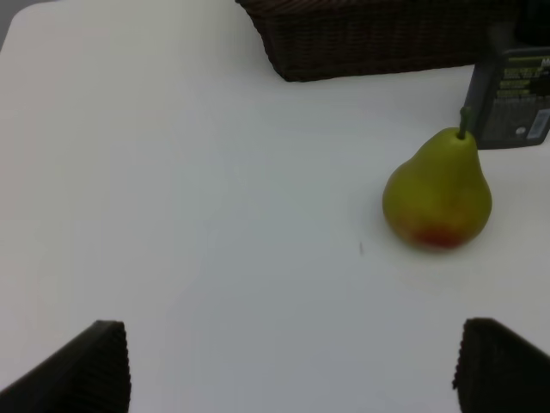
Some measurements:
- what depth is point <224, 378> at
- 32 cm
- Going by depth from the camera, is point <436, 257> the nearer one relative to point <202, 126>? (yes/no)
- yes
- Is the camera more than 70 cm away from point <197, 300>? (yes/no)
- no
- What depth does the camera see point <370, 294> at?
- 35 cm
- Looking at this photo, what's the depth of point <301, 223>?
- 39 cm
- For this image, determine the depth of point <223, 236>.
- 38 cm
